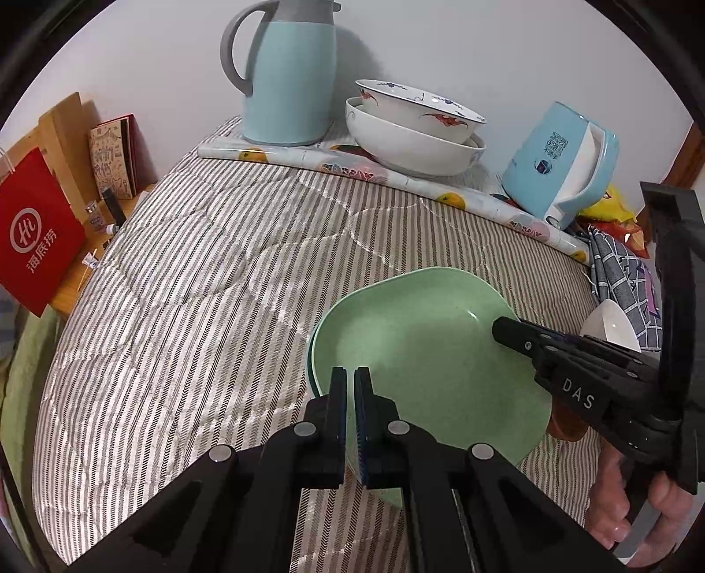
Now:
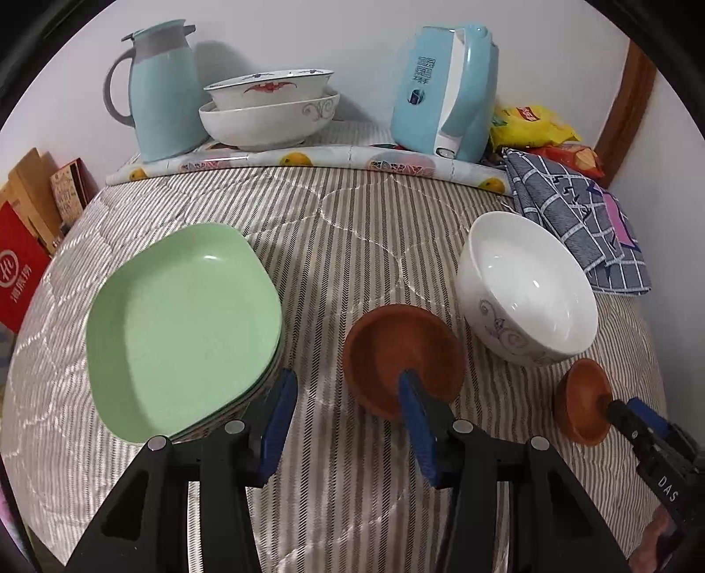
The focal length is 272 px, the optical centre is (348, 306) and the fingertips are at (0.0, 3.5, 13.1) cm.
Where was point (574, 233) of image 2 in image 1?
[631, 310]
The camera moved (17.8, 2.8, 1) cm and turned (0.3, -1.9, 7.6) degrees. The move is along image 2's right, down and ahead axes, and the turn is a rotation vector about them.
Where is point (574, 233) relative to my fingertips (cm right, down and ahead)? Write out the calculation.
Match in image 1: (631, 310)
Lens distortion: too large to triangulate
Estimated depth ≈ 20.0 cm
Right of the camera ≈ 23.5 cm
Down from the camera ≈ -7.6 cm
From the fingertips = (right, down, depth) - fingertips = (23.5, -7.6, 20.0) - (0.0, 3.5, 13.1) = (23.5, -11.1, 6.9) cm
If I closed now, would that point be between the fingertips? no
